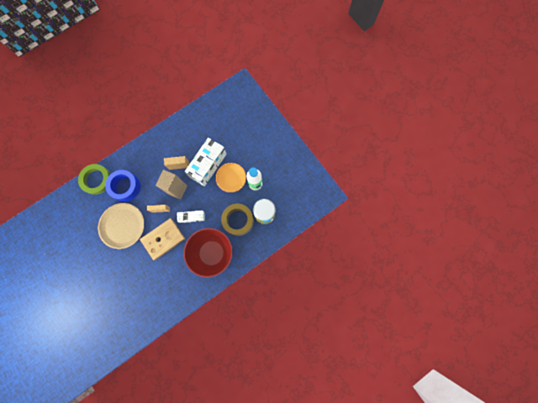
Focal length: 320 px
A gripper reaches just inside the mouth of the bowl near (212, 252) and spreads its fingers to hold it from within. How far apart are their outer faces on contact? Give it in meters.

0.159m

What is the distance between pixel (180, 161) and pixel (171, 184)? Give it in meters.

0.141m

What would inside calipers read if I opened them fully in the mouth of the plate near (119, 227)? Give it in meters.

0.159m

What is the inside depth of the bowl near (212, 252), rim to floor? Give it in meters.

0.065m

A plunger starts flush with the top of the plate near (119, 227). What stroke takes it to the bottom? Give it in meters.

0.012m

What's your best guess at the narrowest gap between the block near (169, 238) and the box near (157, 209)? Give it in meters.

0.031m

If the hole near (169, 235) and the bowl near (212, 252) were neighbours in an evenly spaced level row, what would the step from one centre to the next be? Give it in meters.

0.162m

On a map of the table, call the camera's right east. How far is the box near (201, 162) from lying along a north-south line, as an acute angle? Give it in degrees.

34 deg

